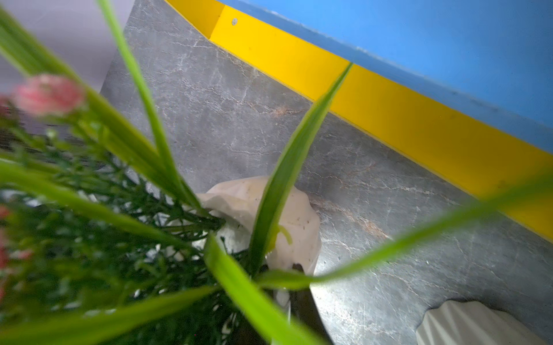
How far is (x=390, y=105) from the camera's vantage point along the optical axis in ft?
0.624

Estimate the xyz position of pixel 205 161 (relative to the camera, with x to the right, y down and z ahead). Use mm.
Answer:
(-109, -9, 291)

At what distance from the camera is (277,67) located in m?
0.243

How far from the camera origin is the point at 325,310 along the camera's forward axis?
0.697ft

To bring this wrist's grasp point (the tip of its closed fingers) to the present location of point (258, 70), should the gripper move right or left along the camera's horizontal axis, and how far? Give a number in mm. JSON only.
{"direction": "left", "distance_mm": 27}

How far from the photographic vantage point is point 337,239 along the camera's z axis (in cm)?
21.2

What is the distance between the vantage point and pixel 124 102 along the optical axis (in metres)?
0.381

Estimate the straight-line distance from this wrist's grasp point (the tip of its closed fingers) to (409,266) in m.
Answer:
0.158

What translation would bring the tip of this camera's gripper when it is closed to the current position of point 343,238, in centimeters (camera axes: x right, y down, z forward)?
(7.0, 2.1, 11.4)

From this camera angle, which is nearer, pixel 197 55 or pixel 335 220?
pixel 335 220

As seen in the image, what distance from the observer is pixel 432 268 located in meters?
0.178

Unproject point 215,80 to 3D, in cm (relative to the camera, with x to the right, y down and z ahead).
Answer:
(-9.4, -12.3, 29.2)

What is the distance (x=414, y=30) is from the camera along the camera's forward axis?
0.069m

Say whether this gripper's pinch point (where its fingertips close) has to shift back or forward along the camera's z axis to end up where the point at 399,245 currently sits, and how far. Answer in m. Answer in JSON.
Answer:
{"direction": "forward", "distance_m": 0.093}

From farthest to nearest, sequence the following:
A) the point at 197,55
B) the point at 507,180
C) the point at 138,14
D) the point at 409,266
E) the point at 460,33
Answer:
the point at 138,14
the point at 197,55
the point at 409,266
the point at 507,180
the point at 460,33

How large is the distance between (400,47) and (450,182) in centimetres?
16.2

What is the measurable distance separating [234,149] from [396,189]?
201 millimetres

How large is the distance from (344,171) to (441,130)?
0.090m

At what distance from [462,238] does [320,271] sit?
0.134m

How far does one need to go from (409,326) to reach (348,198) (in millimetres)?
122

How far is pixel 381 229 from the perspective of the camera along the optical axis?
19.6cm

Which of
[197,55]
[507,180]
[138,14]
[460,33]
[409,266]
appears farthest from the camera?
[138,14]

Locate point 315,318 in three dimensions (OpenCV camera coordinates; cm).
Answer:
(1.2, 4.6, 6.4)

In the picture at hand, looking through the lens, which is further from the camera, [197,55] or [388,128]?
[197,55]

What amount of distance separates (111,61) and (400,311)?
2.048 feet

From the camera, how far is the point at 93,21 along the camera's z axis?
1.245 feet
